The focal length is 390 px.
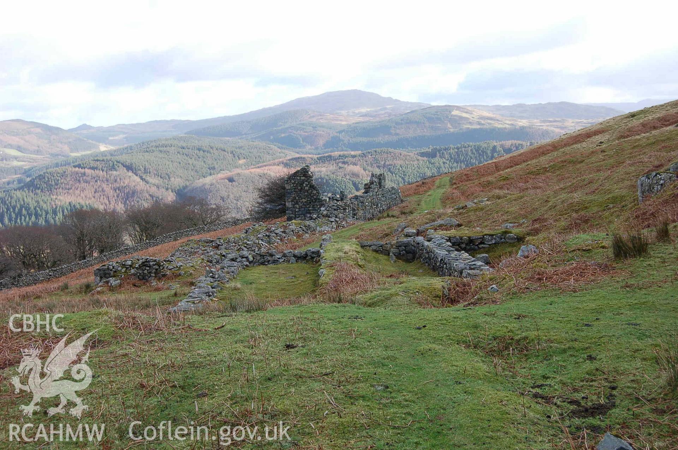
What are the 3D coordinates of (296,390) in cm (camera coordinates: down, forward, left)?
(177, 420, 46)

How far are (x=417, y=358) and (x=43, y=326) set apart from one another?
5.56 metres

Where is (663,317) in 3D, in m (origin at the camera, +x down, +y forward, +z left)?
(1.18, 4.99, -4.11)

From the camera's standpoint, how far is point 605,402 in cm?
371

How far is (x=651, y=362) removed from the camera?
4.11 metres

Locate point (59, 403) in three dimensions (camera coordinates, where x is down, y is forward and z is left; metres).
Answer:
(1.83, 4.03, 2.86)

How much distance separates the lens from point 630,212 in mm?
10820

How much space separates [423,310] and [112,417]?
4887 millimetres

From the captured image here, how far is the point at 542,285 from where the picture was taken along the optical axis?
7430mm

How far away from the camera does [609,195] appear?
14.5 metres

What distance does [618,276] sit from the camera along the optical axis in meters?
6.91

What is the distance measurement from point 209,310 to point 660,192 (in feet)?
39.2

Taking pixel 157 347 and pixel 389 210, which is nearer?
pixel 157 347

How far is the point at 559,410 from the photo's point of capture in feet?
12.3

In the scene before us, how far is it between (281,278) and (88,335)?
8.05m

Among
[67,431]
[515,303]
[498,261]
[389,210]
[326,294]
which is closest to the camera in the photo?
[67,431]

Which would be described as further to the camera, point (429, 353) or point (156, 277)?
point (156, 277)

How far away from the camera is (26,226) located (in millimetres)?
61781

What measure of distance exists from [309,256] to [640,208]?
11.1 meters

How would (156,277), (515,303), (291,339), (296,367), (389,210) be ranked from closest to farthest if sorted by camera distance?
(296,367), (291,339), (515,303), (156,277), (389,210)

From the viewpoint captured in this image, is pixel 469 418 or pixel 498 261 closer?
pixel 469 418

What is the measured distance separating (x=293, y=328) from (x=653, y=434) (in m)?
4.40

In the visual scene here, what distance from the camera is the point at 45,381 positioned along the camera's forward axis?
4.39m
